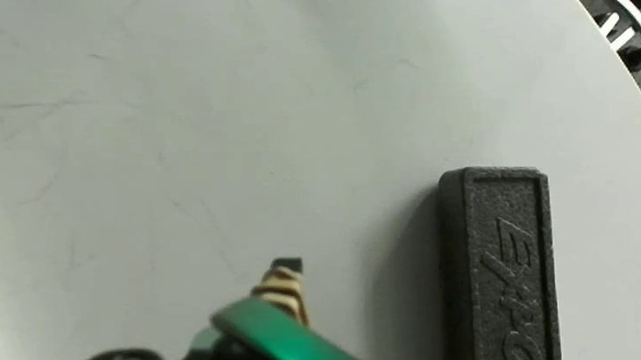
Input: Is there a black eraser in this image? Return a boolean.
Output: True
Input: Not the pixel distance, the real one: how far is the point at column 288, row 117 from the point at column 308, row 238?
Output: 6.1 cm.
